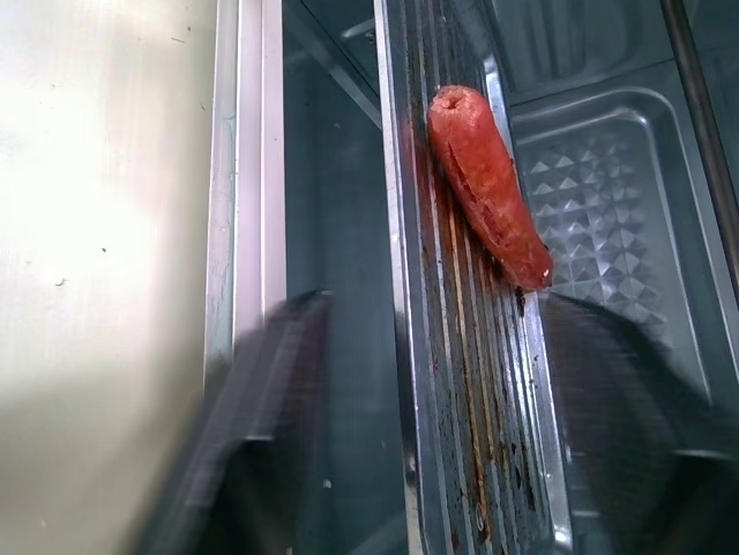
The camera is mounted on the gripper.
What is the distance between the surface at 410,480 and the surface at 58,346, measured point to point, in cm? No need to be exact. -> Close to 9 centimetres.
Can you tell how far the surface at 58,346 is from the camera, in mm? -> I'd say 106 millimetres.
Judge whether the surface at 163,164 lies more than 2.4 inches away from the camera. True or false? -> true
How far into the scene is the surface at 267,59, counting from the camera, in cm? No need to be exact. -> Approximately 13 centimetres.
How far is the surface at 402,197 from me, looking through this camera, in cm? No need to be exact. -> 10 centimetres or so.
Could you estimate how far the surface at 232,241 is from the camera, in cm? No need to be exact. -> It's about 10 centimetres away.
